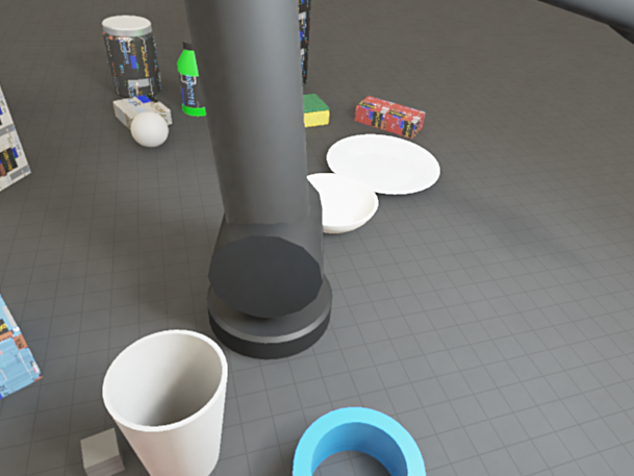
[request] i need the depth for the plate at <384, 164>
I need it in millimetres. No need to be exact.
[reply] ~823 millimetres
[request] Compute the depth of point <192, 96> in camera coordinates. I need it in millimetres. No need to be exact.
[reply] ~896 millimetres
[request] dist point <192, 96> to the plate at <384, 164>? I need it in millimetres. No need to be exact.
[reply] ~377 millimetres
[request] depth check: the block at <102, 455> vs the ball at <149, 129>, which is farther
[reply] the ball
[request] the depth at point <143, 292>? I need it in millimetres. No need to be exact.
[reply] ~567 millimetres
